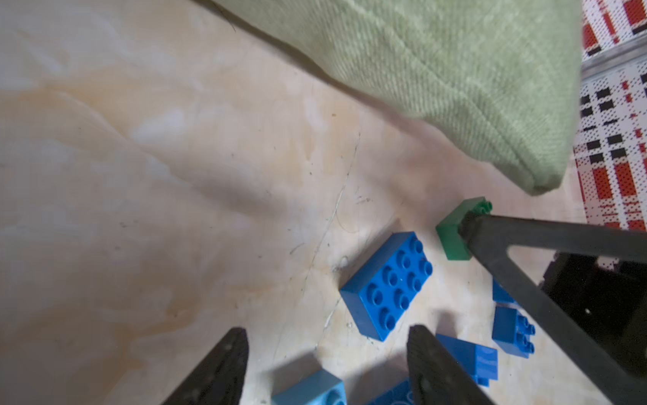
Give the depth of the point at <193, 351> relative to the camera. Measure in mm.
I'd estimate 114 millimetres.
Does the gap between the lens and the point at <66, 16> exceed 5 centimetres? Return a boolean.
True
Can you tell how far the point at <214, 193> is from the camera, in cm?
12.8 centimetres, roughly.
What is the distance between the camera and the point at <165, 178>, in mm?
It's roughly 117 millimetres from the lens.
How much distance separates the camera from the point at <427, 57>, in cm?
It's 9.3 centimetres away.
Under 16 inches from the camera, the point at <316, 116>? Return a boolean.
True
